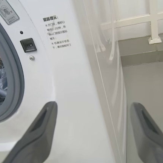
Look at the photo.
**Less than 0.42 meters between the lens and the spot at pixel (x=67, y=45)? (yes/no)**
Yes.

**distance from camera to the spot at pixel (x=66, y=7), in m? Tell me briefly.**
Roughly 0.231 meters from the viewpoint.

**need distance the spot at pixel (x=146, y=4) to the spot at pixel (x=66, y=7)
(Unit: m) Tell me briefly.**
About 0.777 meters.

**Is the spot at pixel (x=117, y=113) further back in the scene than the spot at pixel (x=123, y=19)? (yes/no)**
No.

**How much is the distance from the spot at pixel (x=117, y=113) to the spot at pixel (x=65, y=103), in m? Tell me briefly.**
0.197 meters

